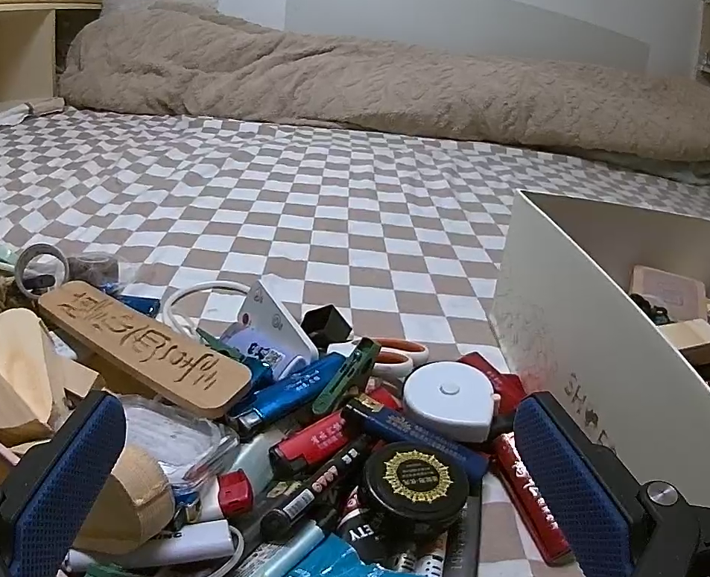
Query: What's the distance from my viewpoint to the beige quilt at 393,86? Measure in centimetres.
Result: 97.6
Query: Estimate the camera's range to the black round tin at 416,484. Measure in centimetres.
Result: 18.7
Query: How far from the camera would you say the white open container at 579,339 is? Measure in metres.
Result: 0.226
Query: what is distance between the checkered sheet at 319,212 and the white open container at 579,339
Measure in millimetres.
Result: 381
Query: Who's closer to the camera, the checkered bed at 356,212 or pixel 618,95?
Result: checkered bed at 356,212
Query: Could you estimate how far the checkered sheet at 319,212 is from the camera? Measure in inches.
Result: 21.6
